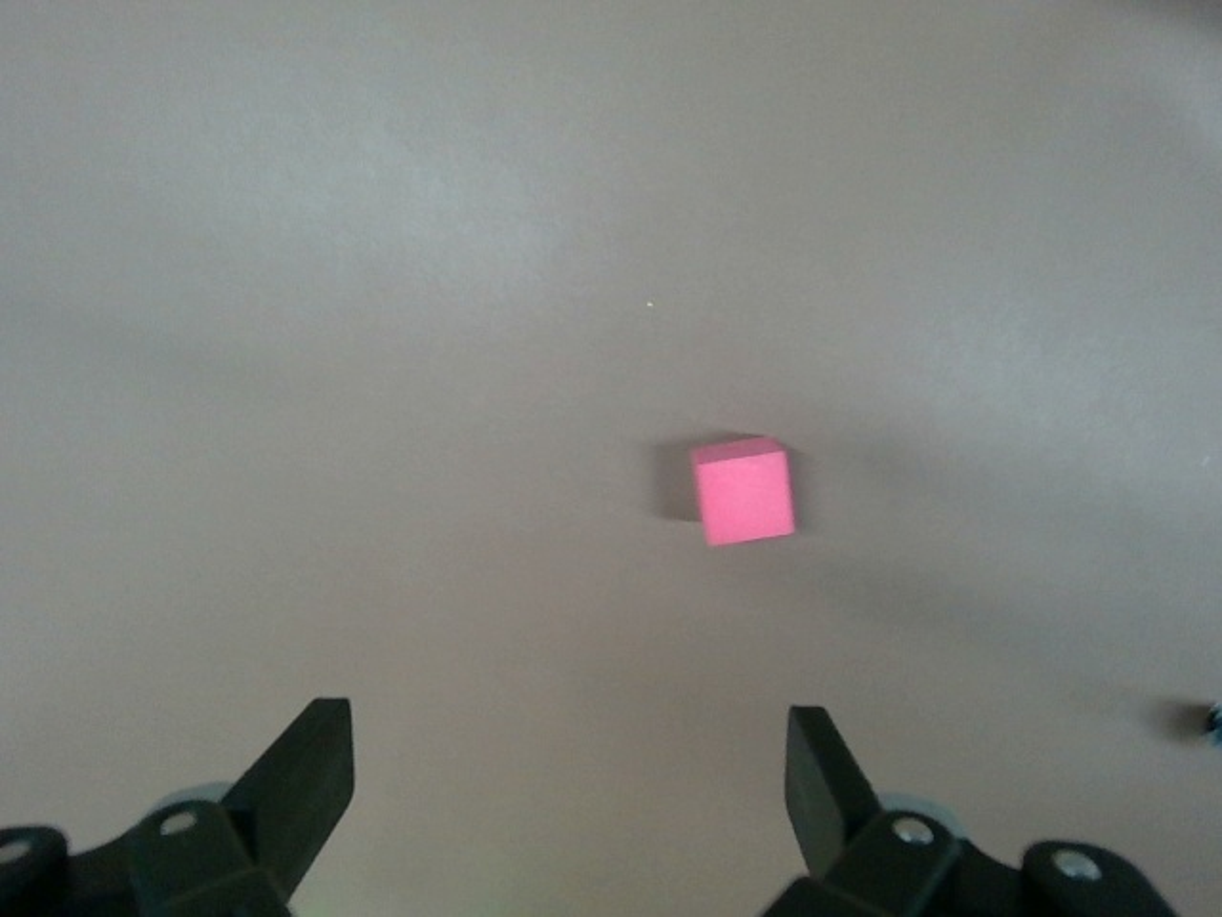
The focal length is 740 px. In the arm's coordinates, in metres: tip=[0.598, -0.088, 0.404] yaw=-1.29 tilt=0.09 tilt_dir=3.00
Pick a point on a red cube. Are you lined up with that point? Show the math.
Red cube: pixel (745, 491)
Spot straight below the gripper: (622, 459)
Offset right in the picture ≈ 0.085 m
Offset up in the picture ≈ -0.014 m
Picture right, in the arm's axes = (cos(yaw), sin(yaw)) = (cos(-1.29), sin(-1.29)) = (0.277, -0.961)
Picture up, in the arm's axes = (-sin(yaw), cos(yaw)) = (0.961, 0.277)
Move = offset right * picture right + offset up * picture up = 0.085 * (0.277, -0.961) + (-0.014) * (0.961, 0.277) = (0.010, -0.086) m
Target = tip + move = (0.598, -0.088) + (0.010, -0.086) = (0.608, -0.174) m
Length of the move = sqrt(0.010^2 + (-0.086)^2) = 0.087 m
Lined up (within 0.02 m)? 0.087 >= 0.02, so no
